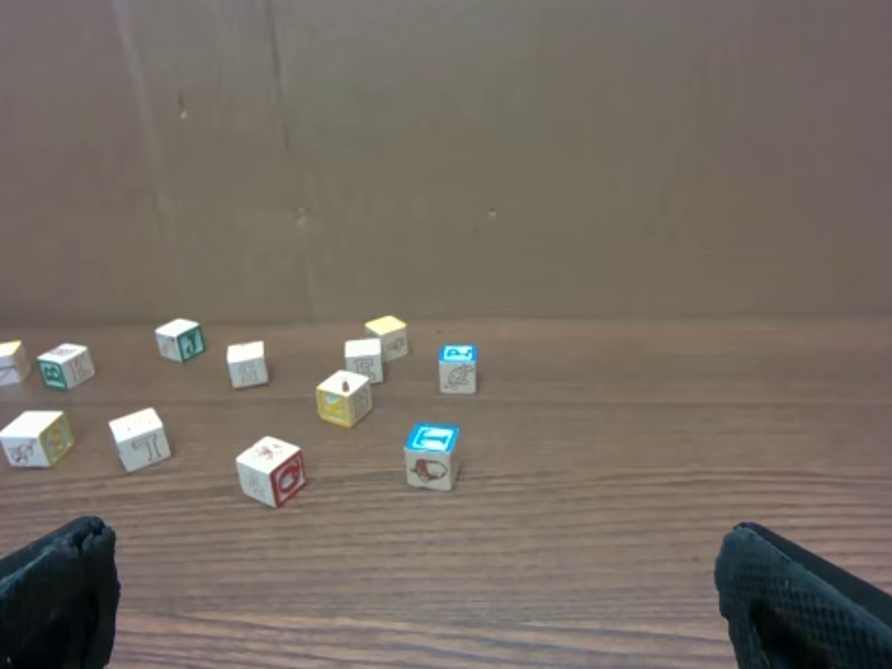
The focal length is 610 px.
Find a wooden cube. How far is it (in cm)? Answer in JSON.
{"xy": [270, 465], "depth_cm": 37.7}
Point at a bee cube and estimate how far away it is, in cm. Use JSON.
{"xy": [430, 448], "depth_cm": 38.4}
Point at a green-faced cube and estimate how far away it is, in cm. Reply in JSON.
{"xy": [179, 335], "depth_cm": 56.7}
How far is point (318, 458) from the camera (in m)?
0.43
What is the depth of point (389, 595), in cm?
31.7
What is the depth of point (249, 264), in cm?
63.7
